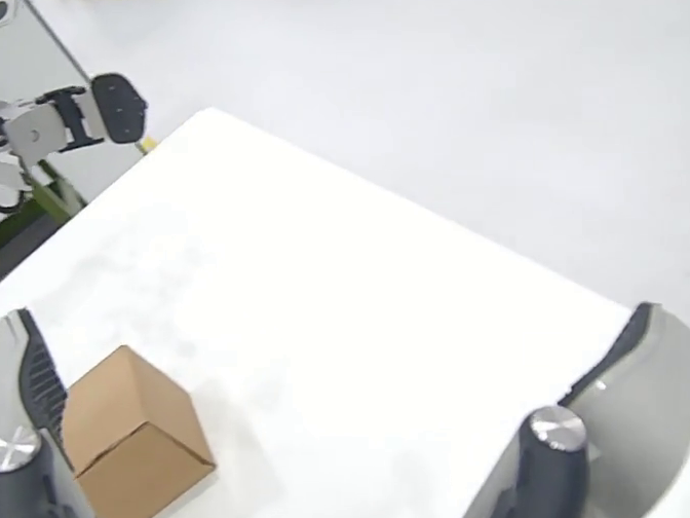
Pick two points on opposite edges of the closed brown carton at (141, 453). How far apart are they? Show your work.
True size ≈ 11.2 cm
Edges: (81, 377), (176, 498)
Size in the image = √((176 − 81)² + (498 − 377)²) = 154 px
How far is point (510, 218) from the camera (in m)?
1.174
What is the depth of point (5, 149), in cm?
35.5
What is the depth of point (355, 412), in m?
0.338
